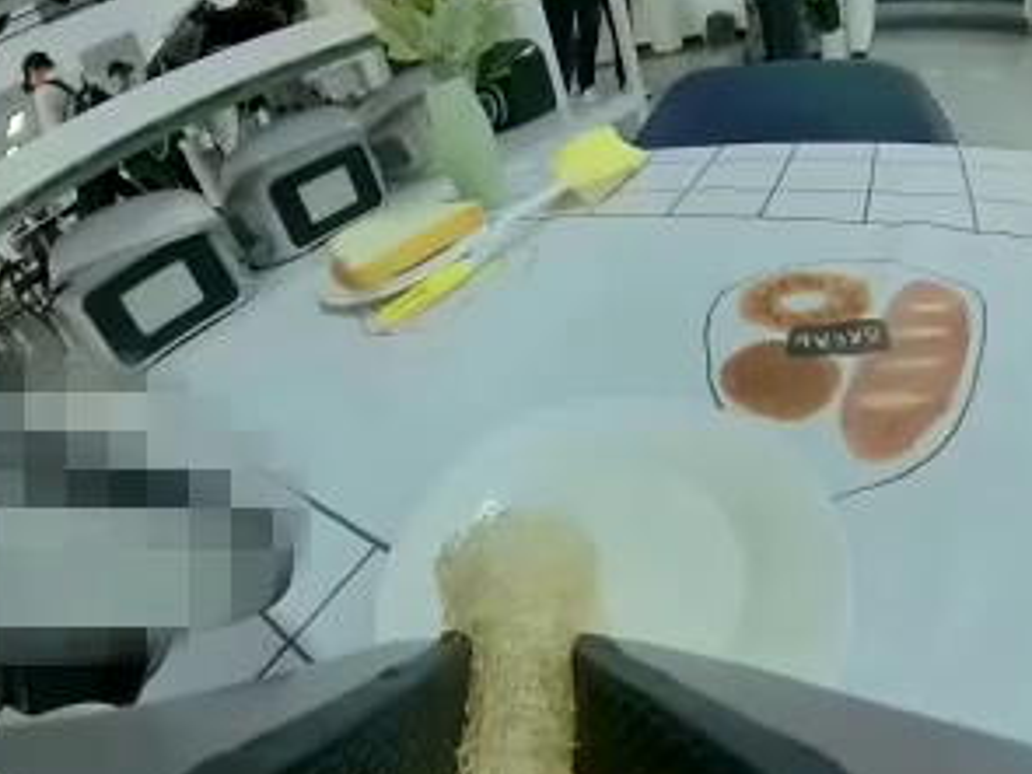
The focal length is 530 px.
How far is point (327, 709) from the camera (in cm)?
6.7
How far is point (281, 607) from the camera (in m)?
0.19
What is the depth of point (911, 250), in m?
0.25
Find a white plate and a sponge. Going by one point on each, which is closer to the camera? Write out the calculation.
White plate: pixel (715, 534), depth ≈ 16.4 cm
Sponge: pixel (383, 246), depth ≈ 38.3 cm
Depths: 16.4 < 38.3
Closer: white plate
